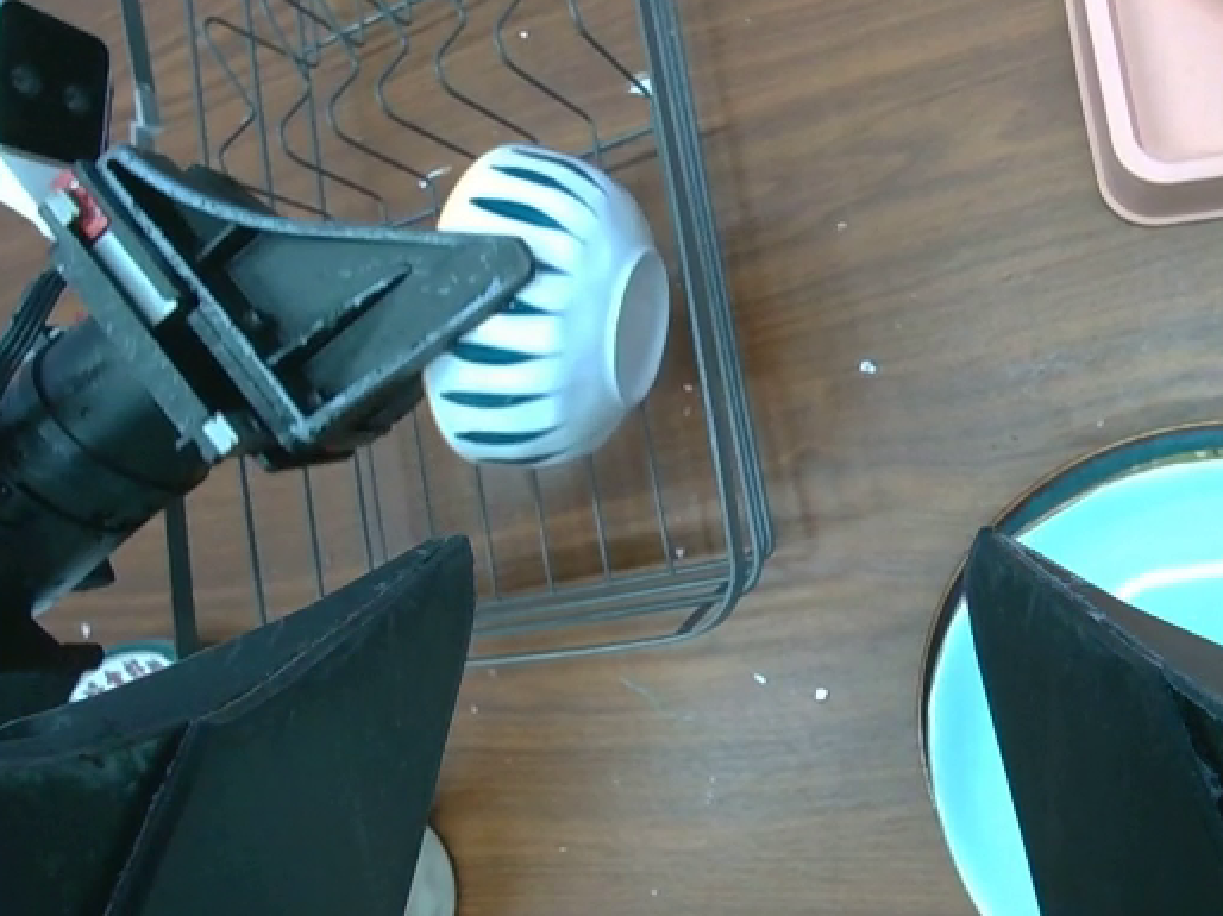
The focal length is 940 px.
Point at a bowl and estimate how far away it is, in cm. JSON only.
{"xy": [541, 384], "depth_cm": 28.5}
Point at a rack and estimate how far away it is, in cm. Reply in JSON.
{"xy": [403, 15], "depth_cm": 49.4}
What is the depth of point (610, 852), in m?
0.427
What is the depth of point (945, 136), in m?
0.382
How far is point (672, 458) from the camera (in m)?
0.422
